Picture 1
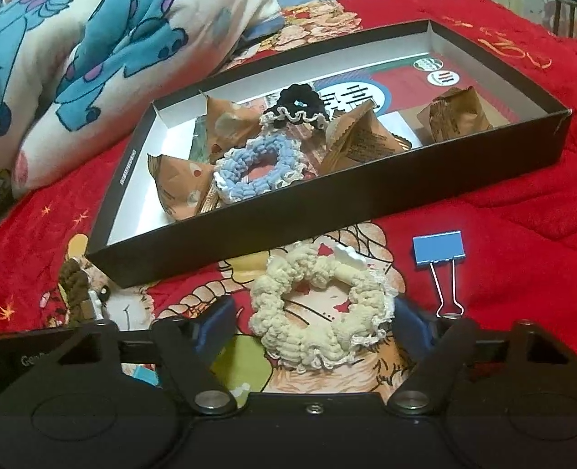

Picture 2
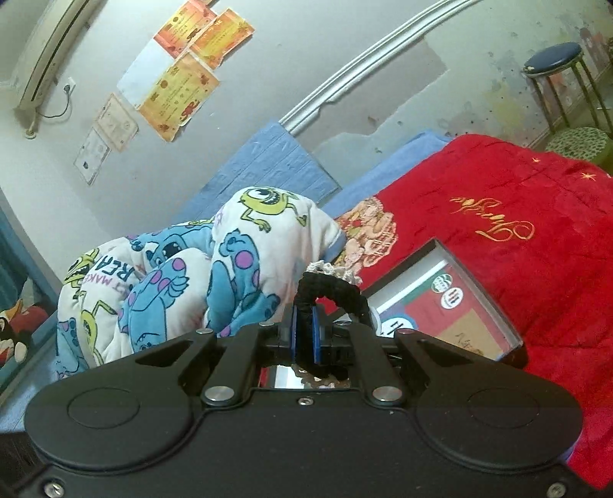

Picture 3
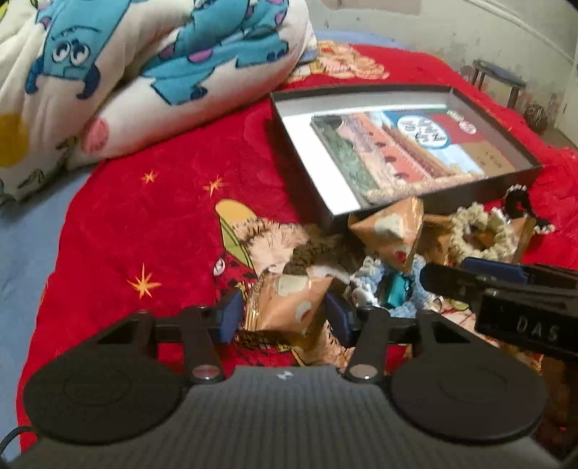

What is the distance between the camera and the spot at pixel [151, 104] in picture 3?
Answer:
Roughly 11.2 inches
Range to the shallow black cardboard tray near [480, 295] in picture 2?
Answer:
Roughly 9.9 inches
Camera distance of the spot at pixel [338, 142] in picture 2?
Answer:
Roughly 42.7 inches
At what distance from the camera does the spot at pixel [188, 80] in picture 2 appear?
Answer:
Roughly 39.9 inches
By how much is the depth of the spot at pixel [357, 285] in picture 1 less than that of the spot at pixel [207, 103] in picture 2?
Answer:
35.6 inches
